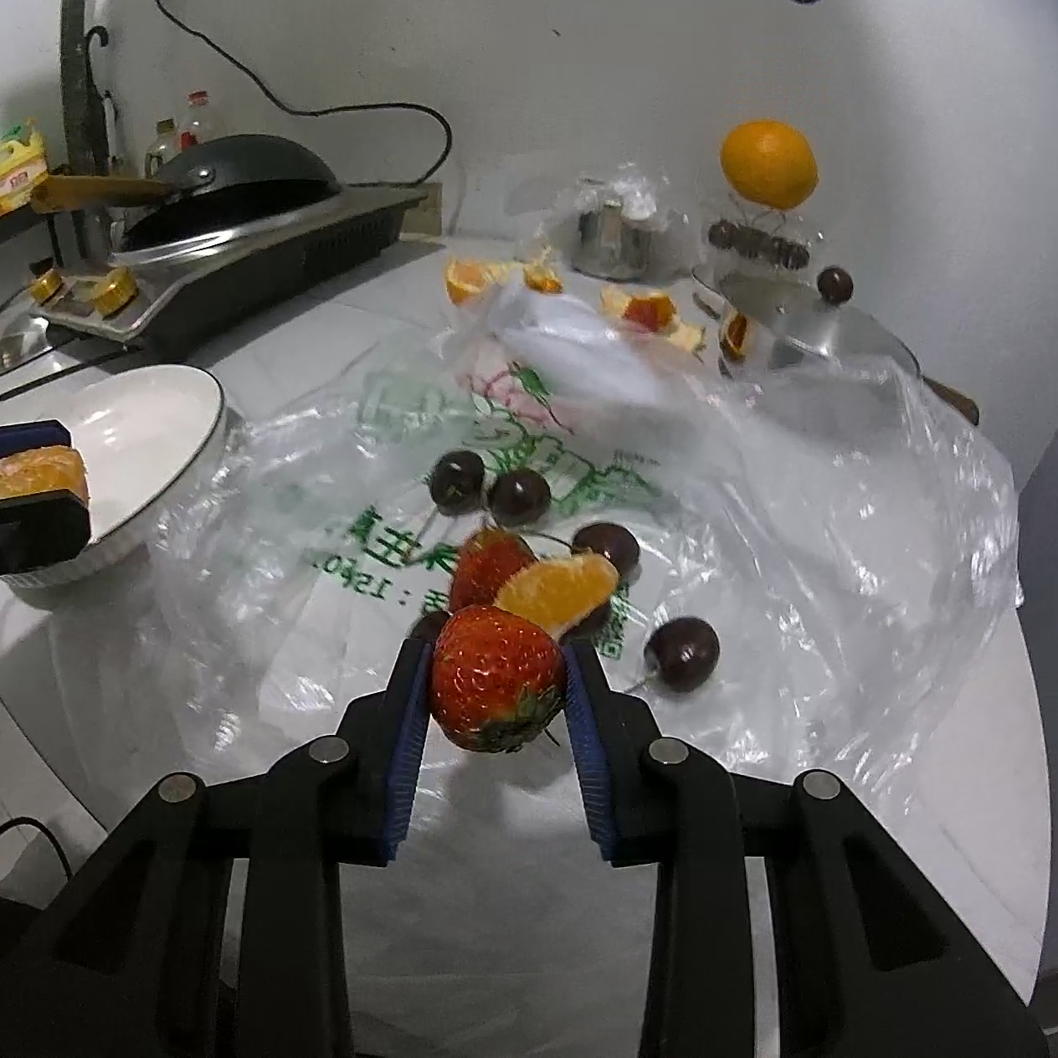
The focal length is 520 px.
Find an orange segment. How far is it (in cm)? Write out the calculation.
Location: (556, 595)
Edge pixels: (536, 562), (581, 619)
Apparent size = √((581 − 536)² + (619 − 562)²) = 73 px
True size ≈ 2.5 cm
Depth = focal length × true size / apparent size = 520 × 2.5 / 73 = 17.8 cm
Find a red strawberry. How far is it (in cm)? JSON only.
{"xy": [495, 678], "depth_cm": 10.5}
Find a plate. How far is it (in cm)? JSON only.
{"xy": [151, 424], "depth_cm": 28.2}
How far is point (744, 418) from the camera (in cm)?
17.6
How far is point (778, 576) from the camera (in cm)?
18.2
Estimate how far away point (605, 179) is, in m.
0.437
